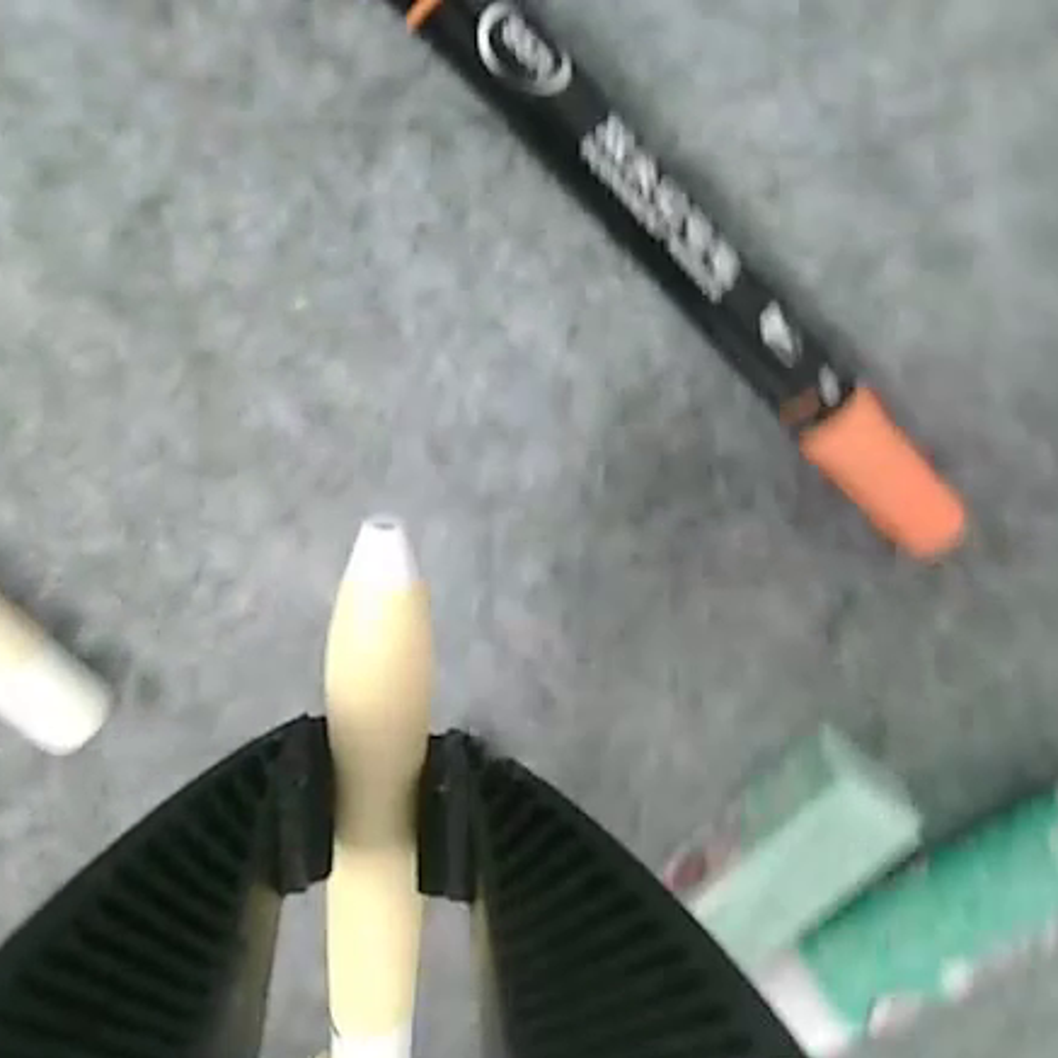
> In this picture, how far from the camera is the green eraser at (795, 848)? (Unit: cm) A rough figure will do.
17
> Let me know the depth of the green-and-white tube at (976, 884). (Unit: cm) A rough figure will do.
17
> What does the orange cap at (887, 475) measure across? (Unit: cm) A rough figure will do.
1
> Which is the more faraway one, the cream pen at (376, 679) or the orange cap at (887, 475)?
orange cap
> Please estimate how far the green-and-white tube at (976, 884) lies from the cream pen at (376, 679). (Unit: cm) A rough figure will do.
11
